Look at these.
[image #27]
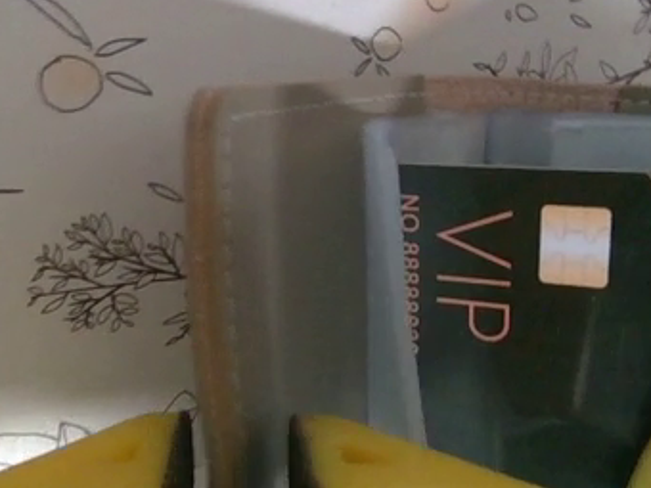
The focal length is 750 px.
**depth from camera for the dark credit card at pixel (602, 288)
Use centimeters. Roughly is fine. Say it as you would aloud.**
eleven centimetres

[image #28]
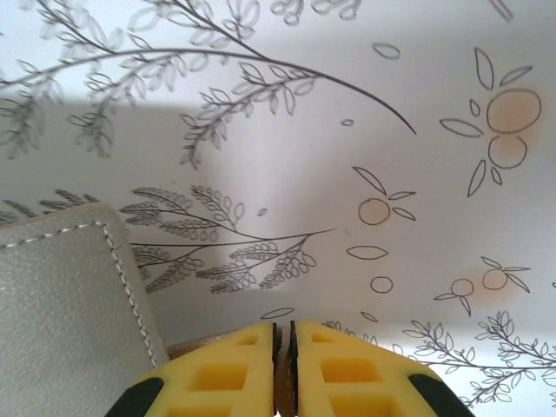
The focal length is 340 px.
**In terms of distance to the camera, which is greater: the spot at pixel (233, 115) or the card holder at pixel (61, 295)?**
the spot at pixel (233, 115)

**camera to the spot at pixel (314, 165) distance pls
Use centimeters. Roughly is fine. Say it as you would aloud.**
nine centimetres

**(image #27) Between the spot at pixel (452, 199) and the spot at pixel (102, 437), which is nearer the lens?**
the spot at pixel (102, 437)

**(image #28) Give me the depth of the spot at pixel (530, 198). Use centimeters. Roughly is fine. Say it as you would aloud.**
nine centimetres

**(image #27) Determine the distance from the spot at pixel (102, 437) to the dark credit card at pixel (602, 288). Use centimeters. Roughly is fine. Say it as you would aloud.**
seven centimetres

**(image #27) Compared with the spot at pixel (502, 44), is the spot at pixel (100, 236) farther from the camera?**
nope

